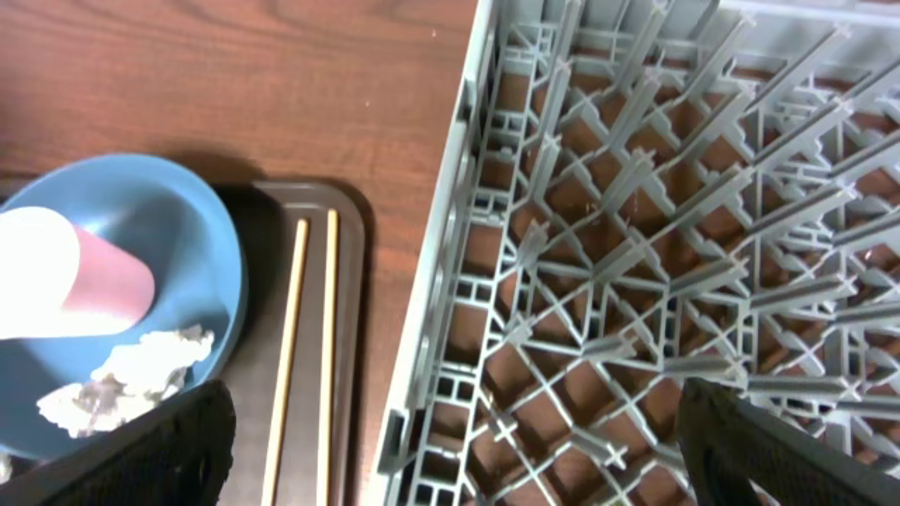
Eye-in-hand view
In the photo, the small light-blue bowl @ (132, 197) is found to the left of the gripper.
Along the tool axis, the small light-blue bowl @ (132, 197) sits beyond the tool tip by 0.26 meters.
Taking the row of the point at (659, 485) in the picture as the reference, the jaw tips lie above it.
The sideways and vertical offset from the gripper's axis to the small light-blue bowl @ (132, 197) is 0.24 meters to the left and 0.04 meters down.
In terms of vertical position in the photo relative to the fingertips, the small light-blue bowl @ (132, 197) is further up.
